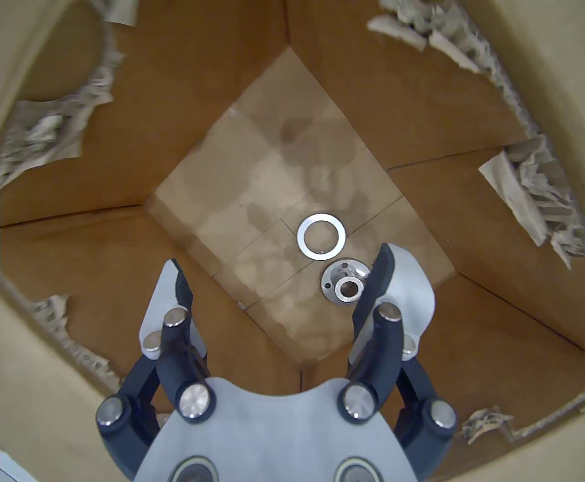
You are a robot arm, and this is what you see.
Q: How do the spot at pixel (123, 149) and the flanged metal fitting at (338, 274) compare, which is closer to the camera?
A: spot at pixel (123, 149)
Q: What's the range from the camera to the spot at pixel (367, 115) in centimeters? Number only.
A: 18.0
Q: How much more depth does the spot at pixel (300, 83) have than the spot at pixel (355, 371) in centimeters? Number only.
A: 14.4
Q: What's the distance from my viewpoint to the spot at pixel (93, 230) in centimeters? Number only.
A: 18.2
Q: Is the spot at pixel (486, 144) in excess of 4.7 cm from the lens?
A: Yes.
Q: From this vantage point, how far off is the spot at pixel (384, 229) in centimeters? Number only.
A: 24.0
